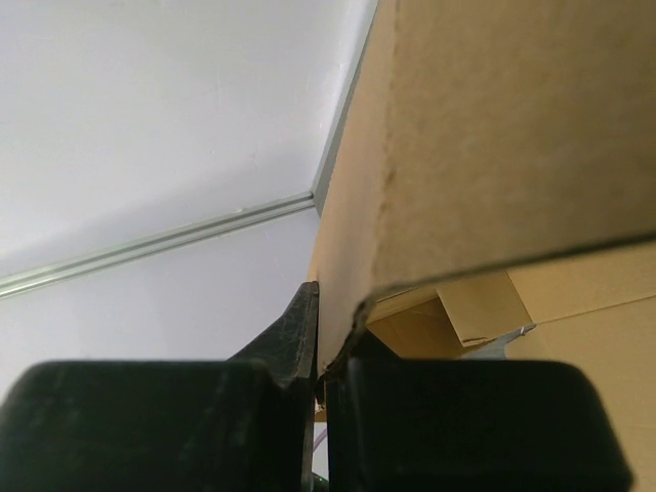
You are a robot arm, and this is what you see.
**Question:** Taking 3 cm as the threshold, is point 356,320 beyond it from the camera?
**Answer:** Yes.

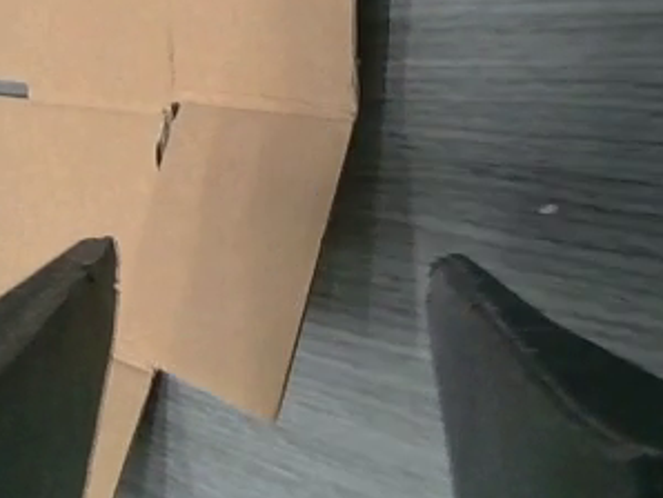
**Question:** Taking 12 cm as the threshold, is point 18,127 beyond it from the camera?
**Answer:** Yes.

